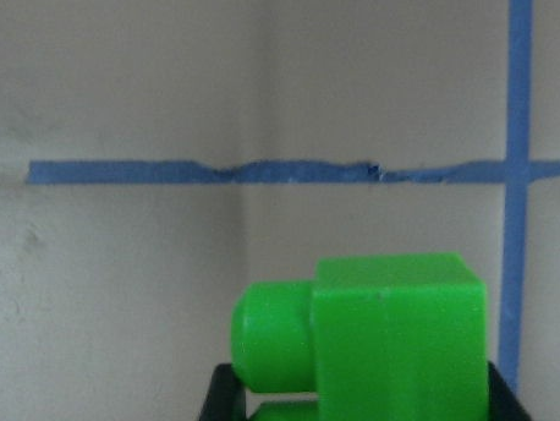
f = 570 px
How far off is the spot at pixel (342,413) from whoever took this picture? About 129 mm from the camera.
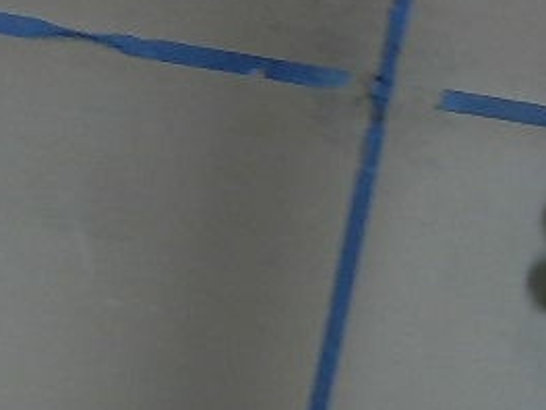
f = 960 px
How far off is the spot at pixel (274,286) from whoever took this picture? About 477 mm from the camera.
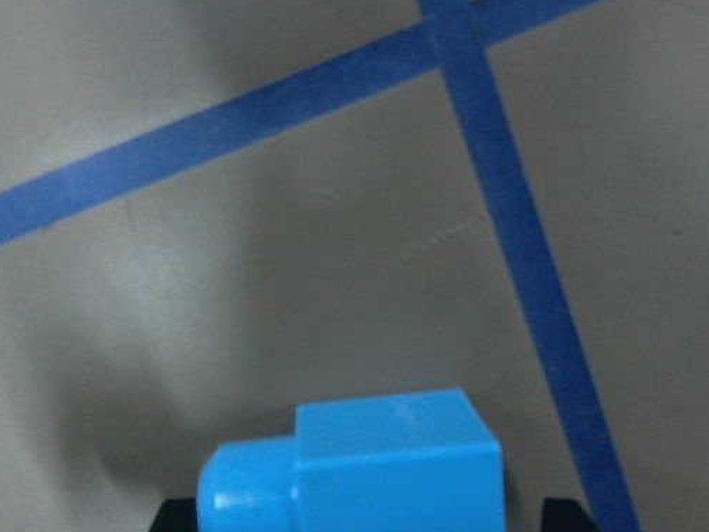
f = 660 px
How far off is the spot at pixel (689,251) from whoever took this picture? About 150 mm from the camera.
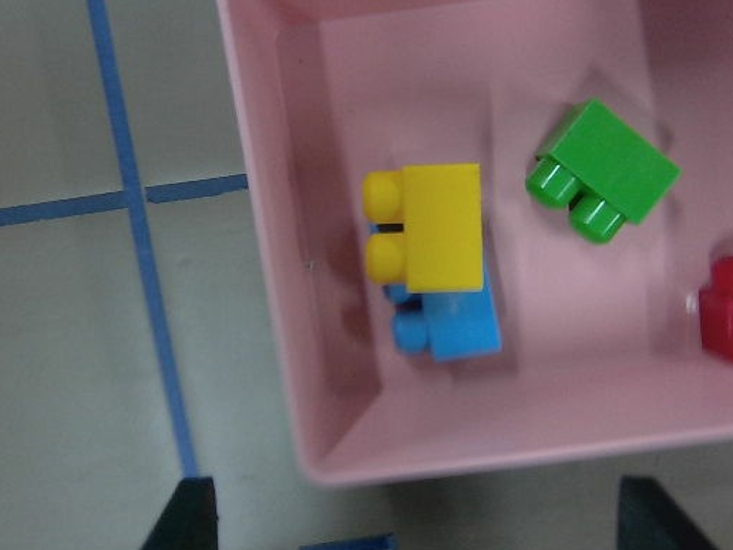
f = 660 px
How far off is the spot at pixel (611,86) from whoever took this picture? About 372 mm from the camera.
